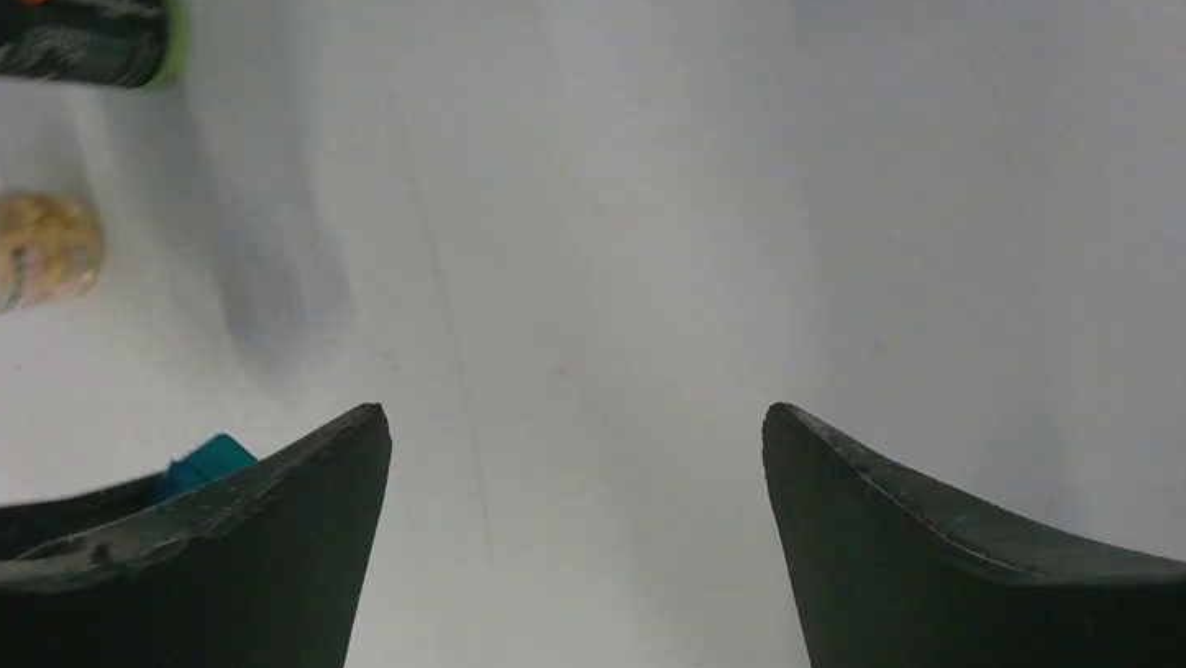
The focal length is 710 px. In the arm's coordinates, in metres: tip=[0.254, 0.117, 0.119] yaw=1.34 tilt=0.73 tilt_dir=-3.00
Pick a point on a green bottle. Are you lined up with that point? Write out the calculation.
Green bottle: pixel (43, 10)
Going straight down, the gripper lands at: (669, 323)
Offset right in the picture: about -0.188 m
Offset up in the picture: about 0.102 m
Picture right, in the arm's axes = (cos(yaw), sin(yaw)) = (cos(1.34), sin(1.34)) = (0.229, 0.973)
Picture up, in the arm's axes = (-sin(yaw), cos(yaw)) = (-0.973, 0.229)
Move = offset right * picture right + offset up * picture up = -0.188 * (0.229, 0.973) + 0.102 * (-0.973, 0.229) = (-0.142, -0.160) m
Target = tip + move = (0.254, 0.117) + (-0.142, -0.160) = (0.112, -0.043) m
Length of the move = sqrt((-0.142)^2 + (-0.160)^2) = 0.214 m
Lined up (within 0.02 m)? 0.214 >= 0.02, so no
